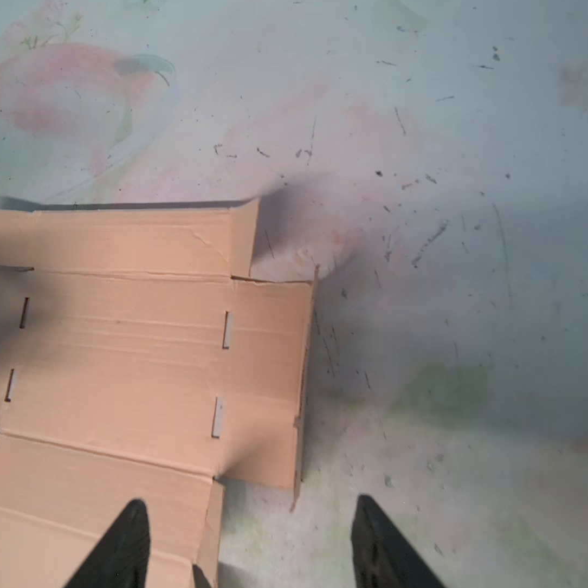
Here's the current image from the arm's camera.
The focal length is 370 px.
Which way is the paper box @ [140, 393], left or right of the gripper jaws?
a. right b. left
b.
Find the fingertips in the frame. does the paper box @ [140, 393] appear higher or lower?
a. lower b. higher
b.
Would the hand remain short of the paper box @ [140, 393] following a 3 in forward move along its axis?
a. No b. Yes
b.
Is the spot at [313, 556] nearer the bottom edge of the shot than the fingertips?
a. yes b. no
a.
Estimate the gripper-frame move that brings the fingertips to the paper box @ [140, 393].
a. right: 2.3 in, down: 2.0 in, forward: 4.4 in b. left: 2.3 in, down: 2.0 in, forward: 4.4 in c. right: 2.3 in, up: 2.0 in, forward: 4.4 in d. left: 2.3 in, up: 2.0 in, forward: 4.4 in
b.
